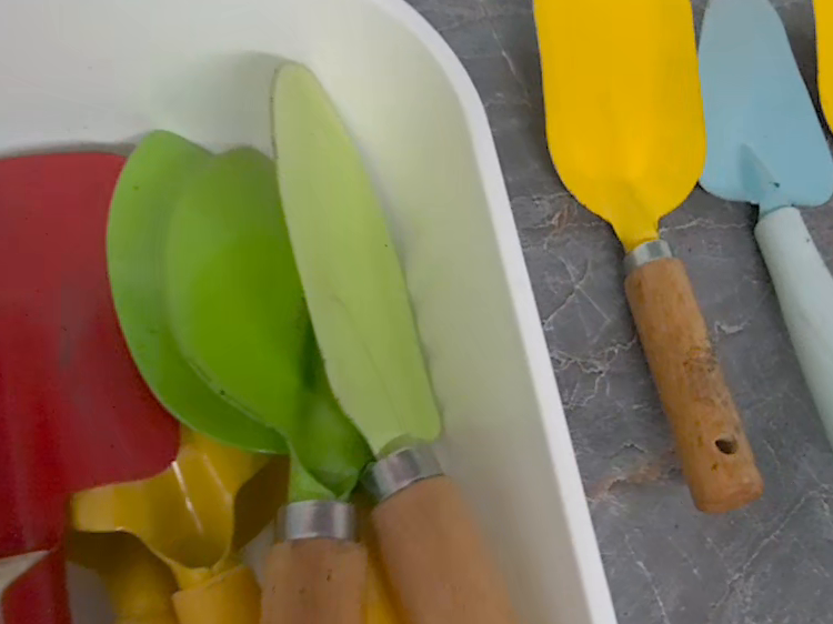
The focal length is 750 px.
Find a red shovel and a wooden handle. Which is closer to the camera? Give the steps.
Red shovel: pixel (6, 410), depth ~ 15.7 cm
Wooden handle: pixel (723, 474), depth ~ 22.1 cm
Depths: 15.7 < 22.1
Answer: red shovel
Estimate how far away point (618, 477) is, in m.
0.243
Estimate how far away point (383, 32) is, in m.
0.186
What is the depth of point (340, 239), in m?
0.175
